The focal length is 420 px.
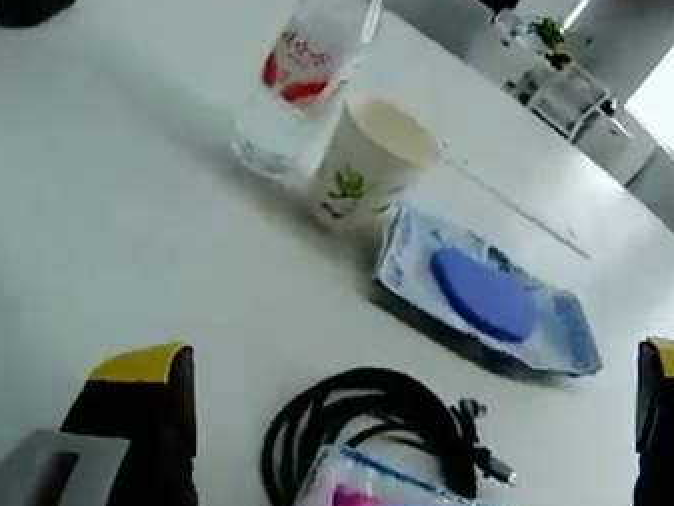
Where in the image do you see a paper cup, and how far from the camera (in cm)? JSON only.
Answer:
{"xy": [375, 163], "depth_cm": 24.9}

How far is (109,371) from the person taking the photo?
0.096 metres

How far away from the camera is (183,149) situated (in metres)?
0.273

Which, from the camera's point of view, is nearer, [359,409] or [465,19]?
[359,409]

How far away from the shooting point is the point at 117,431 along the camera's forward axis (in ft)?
0.255

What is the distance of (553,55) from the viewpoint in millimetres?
2913

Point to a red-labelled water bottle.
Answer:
[315,69]

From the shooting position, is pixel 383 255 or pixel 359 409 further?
pixel 383 255

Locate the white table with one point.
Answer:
(5, 229)

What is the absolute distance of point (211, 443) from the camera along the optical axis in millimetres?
169

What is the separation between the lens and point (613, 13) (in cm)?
416.8

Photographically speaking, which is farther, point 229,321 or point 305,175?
point 305,175

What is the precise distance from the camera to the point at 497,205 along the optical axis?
0.469 metres

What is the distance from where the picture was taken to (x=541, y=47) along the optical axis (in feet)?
9.532

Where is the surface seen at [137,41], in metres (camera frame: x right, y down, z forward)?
(-0.189, -0.174, 0.314)

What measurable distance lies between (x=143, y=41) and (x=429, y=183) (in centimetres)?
31.4

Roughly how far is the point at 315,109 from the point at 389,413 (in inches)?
7.26

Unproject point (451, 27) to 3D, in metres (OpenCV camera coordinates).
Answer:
(0.294, -0.601, 0.983)

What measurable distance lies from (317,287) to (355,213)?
5.7 centimetres

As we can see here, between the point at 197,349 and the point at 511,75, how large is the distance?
330.2 cm

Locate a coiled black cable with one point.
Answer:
[365,421]
